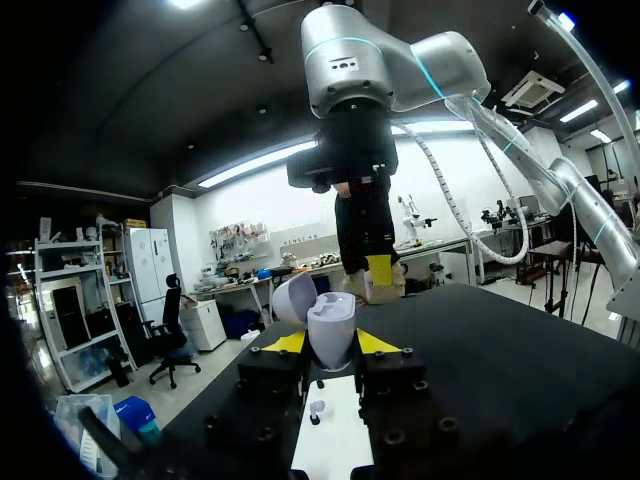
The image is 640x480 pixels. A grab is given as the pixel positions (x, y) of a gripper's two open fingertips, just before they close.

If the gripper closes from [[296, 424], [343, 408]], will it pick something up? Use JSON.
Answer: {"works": true}

